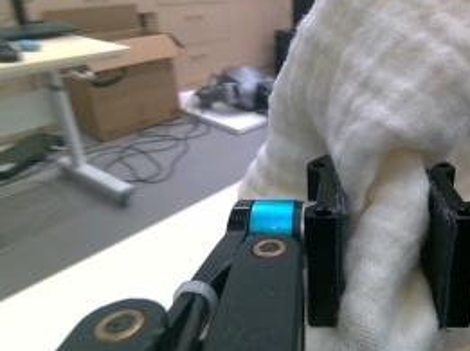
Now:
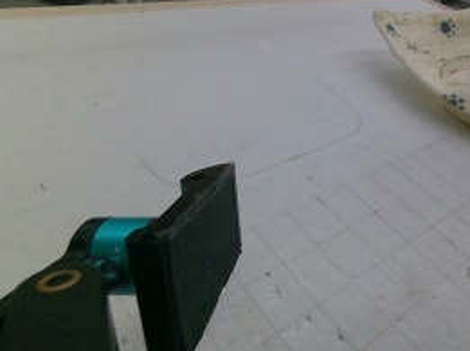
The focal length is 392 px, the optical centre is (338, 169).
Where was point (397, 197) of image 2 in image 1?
out of view
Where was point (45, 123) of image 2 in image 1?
out of view
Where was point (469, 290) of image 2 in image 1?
out of view
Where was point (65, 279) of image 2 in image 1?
on the gripper
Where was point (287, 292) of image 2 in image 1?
out of view
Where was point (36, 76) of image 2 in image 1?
out of view
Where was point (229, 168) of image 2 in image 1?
on the gripper
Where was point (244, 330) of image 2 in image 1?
out of view
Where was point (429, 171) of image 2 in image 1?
out of view
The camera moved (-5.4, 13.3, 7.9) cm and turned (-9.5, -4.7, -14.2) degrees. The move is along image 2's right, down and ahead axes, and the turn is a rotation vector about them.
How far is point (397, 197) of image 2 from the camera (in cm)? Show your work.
In image 1: out of view, so can't triangulate
Estimated depth ≈ 21.8 cm
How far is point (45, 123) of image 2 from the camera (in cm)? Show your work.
In image 1: out of view, so can't triangulate
Estimated depth ≈ 20.7 cm
